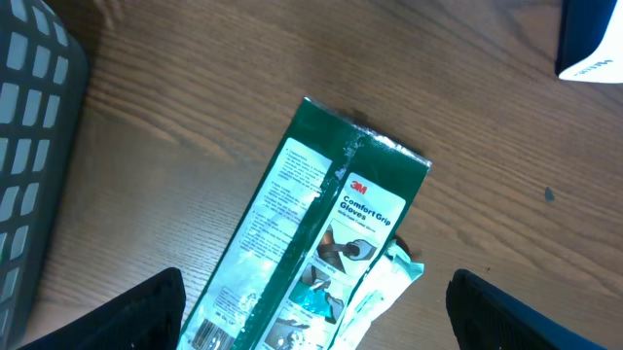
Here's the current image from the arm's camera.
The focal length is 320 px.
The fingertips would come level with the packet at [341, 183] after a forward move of 194 millimetres.
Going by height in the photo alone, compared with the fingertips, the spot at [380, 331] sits lower.
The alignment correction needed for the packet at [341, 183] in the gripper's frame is 26 millimetres right and 66 millimetres down.
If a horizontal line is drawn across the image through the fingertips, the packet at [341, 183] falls above it.
